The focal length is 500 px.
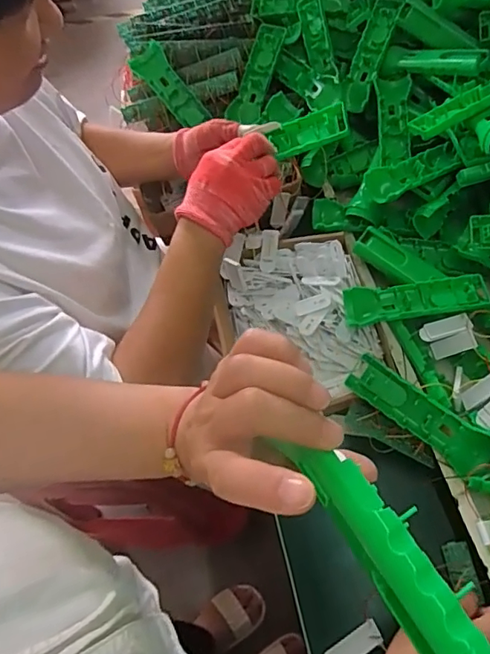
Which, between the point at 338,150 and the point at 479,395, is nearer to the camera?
the point at 479,395

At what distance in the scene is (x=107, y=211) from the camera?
0.529m

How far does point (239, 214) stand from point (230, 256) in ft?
0.269

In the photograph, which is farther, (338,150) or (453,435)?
(338,150)

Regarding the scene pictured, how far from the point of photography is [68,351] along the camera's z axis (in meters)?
0.426

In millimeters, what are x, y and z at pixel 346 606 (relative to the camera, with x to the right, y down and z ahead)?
(102, 259, 504)

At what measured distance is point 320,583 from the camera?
1.709 ft

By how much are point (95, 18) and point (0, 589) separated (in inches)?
75.76

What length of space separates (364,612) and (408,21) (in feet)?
2.197

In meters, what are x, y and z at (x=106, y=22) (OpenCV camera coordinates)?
(-0.474, -1.084, 1.729)

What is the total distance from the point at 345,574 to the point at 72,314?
35.8 centimetres

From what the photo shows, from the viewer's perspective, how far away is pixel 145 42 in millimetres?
642

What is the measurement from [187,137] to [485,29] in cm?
39.0

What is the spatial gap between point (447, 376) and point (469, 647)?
380 millimetres

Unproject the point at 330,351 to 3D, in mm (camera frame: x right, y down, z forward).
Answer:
(101, 23, 562)

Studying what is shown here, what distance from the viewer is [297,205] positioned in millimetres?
649

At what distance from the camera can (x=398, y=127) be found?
604 millimetres

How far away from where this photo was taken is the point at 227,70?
0.656 meters

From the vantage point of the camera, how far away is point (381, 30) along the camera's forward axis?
60.3 cm

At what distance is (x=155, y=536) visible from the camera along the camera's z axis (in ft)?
3.274
